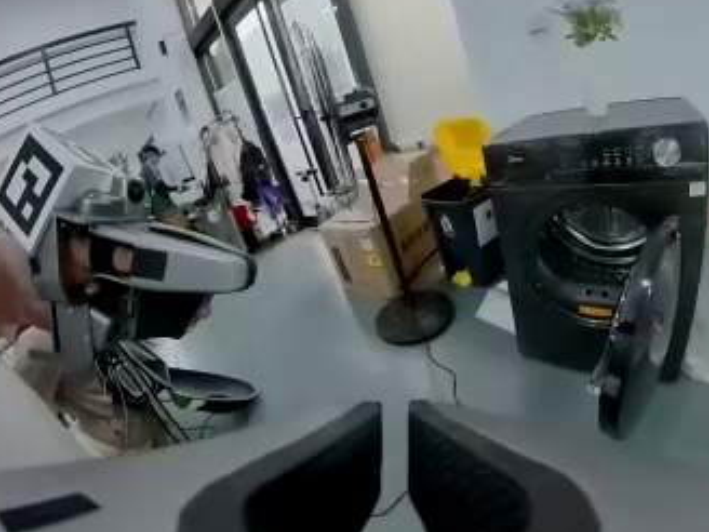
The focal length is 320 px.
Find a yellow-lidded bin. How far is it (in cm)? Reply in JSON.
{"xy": [461, 139], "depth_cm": 172.9}
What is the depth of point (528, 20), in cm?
122.5
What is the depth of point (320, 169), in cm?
309.7
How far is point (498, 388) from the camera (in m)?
1.154
